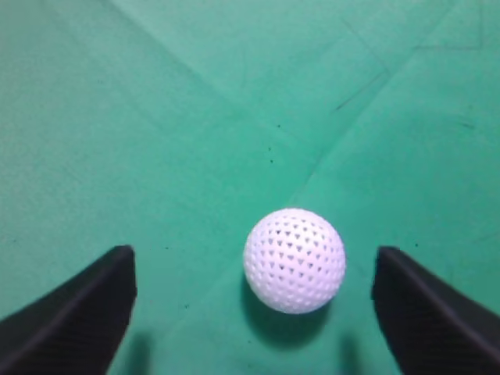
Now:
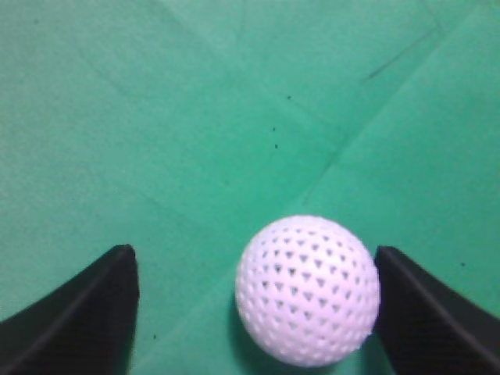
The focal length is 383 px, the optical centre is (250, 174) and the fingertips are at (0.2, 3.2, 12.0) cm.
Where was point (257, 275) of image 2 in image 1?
[257, 247]
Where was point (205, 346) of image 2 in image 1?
[224, 311]
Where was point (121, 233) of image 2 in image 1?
[161, 229]
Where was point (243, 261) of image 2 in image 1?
[248, 240]
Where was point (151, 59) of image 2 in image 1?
[181, 104]
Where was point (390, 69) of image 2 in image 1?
[352, 102]
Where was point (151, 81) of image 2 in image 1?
[181, 119]
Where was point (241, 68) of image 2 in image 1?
[244, 107]
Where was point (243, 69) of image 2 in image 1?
[245, 108]
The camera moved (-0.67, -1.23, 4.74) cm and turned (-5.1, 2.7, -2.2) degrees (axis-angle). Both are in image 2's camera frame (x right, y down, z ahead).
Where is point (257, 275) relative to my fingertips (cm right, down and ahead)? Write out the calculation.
Same point in image 1: (257, 247)
Lens distortion: small
Without the rotation = (257, 247) rotated by (5.1, -2.7, 2.2) degrees = (237, 212)
Shift in y = 212 − 275 = -63 px
Pixels from centre = 212 − 174 = 38 px
Depth = (focal length × move down − pixels from centre × move ahead) ÷ shift = (383 × (-1.23) − 38 × 4.74) ÷ (-63) = (-471.09 − 180.12) ÷ (-63) = -651.21 ÷ (-63) = 10.3 cm
Right of the camera = (x − centre x) × depth ÷ focal length = (257 − 250) × 10.3 ÷ 383 = 0.2 cm
Down from the camera = (y − centre y) × depth ÷ focal length = (275 − 174) × 10.3 ÷ 383 = 2.7 cm
Offset = (right, down, depth) − fingertips = (0.2, 2.7, 10.3) − (0.2, 3.2, 12.0) = (0.0, -0.5, -1.7) cm
Would the fingertips close on that exact spot? maybe
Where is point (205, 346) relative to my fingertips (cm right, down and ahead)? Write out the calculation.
Same point in image 1: (224, 311)
Lens distortion: small
Without the rotation = (224, 311) rotated by (5.1, -2.7, 2.2) degrees = (202, 273)
Shift in y = 273 − 346 = -73 px
Pixels from centre = 273 − 174 = 99 px
Depth = (focal length × move down − pixels from centre × move ahead) ÷ shift = (383 × (-1.23) − 99 × 4.74) ÷ (-73) = (-471.09 − 469.26) ÷ (-73) = -940.35 ÷ (-73) = 12.9 cm
Right of the camera = (x − centre x) × depth ÷ focal length = (205 − 250) × 12.9 ÷ 383 = -1.5 cm
Down from the camera = (y − centre y) × depth ÷ focal length = (346 − 174) × 12.9 ÷ 383 = 5.8 cm
Offset = (right, down, depth) − fingertips = (-1.5, 5.8, 12.9) − (0.2, 3.2, 12.0) = (-1.7, 2.6, 0.9) cm
Would the fingertips close on that exact spot? no
